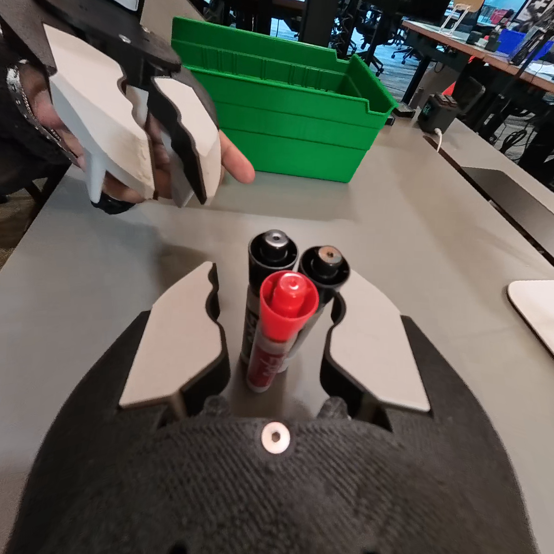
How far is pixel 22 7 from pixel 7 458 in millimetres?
217

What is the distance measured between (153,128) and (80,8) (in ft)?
0.186

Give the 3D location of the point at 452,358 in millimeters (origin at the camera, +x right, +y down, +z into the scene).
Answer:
(150, 70, 199)

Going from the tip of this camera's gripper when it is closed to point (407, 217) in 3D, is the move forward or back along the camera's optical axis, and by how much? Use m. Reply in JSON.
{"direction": "forward", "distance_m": 0.164}

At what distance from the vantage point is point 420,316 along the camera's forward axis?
0.219 meters

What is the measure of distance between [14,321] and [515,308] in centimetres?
44.2

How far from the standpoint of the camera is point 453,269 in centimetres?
26.4

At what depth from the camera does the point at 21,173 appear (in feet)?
0.739

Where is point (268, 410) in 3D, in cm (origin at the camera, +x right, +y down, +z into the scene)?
(-0.6, 8.9, 15.5)

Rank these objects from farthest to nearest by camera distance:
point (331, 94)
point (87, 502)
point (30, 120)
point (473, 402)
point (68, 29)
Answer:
1. point (331, 94)
2. point (30, 120)
3. point (68, 29)
4. point (473, 402)
5. point (87, 502)

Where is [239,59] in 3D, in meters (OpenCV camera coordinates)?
(-0.059, -0.339, 0.362)

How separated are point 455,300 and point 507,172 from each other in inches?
15.93

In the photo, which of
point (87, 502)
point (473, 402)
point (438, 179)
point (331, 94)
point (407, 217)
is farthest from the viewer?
point (438, 179)

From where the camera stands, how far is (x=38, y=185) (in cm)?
99.9

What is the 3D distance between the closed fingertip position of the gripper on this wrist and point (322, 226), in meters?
0.149

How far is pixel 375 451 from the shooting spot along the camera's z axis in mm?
49

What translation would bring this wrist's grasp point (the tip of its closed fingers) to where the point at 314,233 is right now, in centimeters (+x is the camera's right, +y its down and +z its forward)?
(4.3, -4.2, 11.8)

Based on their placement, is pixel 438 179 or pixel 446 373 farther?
pixel 438 179

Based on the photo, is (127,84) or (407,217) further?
(407,217)

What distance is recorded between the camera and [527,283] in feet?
0.864

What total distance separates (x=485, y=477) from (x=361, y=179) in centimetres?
36.7

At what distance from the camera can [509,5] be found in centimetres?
402.6

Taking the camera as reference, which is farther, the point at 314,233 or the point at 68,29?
the point at 314,233

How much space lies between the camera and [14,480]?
4.69 inches

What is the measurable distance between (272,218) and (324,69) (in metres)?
0.302

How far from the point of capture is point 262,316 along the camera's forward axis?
0.257ft

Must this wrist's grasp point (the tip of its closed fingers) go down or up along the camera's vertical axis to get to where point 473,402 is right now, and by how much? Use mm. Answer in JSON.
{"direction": "down", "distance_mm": 41}
